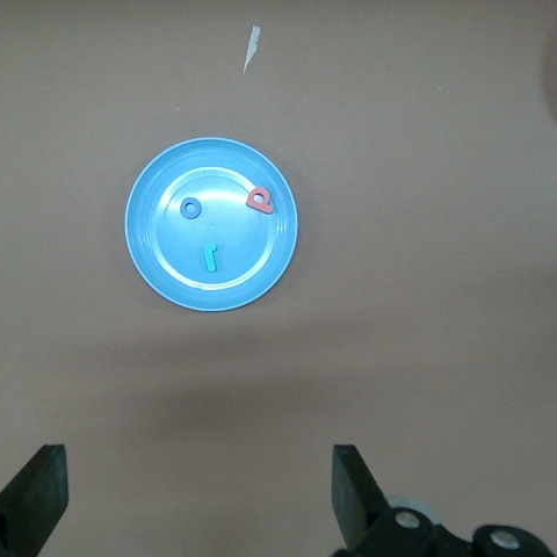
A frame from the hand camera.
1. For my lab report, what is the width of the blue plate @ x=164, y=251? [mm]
200
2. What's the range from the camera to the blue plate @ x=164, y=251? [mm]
531
